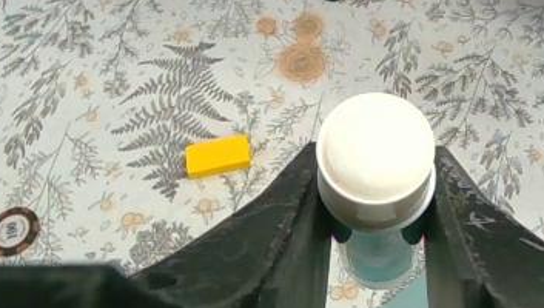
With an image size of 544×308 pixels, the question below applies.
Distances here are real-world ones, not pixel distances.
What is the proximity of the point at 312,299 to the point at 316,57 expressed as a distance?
504mm

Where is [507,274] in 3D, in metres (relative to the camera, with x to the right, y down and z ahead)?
(0.028, 0.014, 0.076)

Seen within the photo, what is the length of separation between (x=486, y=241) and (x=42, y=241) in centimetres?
51.7

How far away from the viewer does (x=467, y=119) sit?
1.781ft

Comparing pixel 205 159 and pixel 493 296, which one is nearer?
pixel 493 296

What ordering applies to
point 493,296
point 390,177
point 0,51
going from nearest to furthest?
point 493,296 < point 390,177 < point 0,51

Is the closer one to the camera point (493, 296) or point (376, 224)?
point (493, 296)

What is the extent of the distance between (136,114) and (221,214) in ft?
0.416

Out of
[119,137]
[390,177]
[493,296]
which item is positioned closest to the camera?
[493,296]

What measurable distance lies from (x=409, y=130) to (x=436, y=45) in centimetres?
50.9

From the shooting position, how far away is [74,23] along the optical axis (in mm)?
665

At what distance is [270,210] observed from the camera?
0.105 metres

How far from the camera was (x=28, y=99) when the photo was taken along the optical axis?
63.1 centimetres

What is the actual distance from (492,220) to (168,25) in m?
0.580

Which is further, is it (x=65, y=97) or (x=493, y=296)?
(x=65, y=97)

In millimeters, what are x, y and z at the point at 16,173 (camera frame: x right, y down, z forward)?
(-207, 13, 595)

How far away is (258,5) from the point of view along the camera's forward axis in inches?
25.15

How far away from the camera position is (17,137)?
611 millimetres

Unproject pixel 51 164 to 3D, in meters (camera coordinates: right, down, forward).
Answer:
(-0.179, 0.006, 0.593)

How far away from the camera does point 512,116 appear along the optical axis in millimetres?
538

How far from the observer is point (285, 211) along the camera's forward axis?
103mm

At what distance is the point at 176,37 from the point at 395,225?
0.552 meters

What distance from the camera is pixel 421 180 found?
0.338 ft
